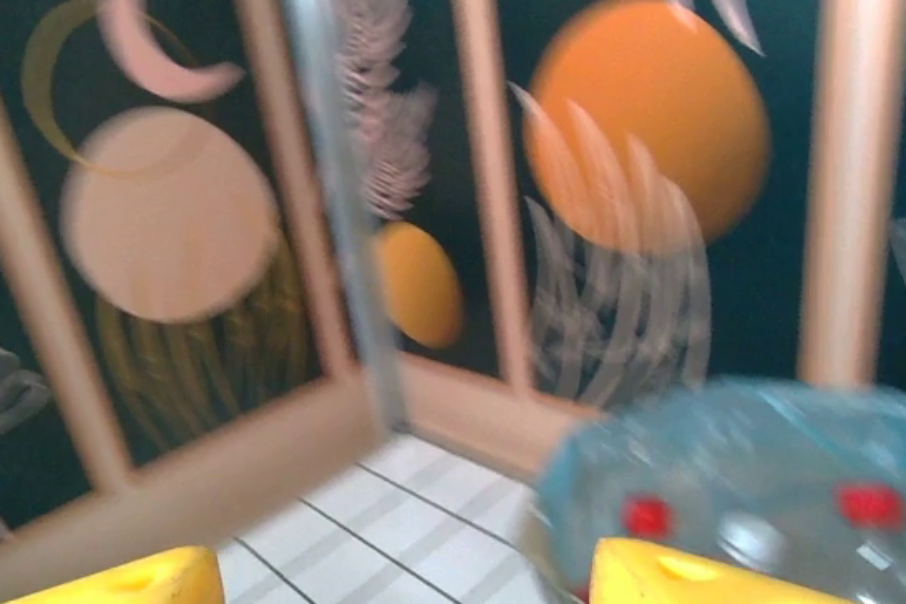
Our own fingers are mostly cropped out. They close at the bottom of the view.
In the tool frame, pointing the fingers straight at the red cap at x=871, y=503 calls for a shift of 27.8 cm right and 18.4 cm down.
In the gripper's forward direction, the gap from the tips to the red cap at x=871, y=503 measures 22.7 cm.
